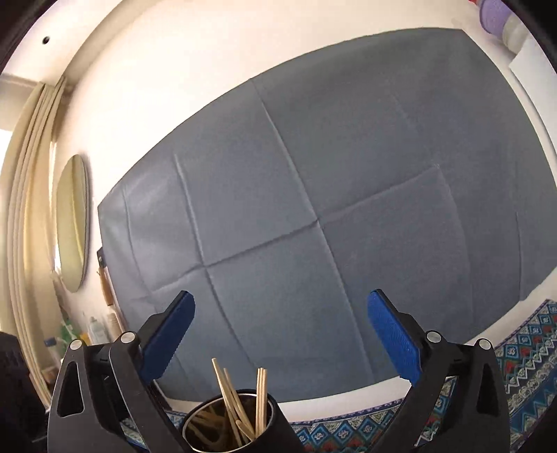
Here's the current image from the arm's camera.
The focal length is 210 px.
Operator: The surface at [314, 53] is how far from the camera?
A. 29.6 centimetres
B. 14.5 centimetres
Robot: A. 29.6 centimetres
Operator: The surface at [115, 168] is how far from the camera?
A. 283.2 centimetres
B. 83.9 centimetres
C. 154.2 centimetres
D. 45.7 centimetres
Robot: D. 45.7 centimetres
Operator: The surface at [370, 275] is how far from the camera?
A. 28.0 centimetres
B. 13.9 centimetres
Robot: A. 28.0 centimetres
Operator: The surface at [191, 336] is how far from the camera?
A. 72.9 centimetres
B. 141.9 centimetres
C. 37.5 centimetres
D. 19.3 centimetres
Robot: C. 37.5 centimetres
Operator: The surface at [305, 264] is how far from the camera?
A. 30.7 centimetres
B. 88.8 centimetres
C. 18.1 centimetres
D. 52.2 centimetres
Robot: A. 30.7 centimetres
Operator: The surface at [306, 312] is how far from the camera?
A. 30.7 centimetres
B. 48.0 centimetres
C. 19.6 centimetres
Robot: A. 30.7 centimetres
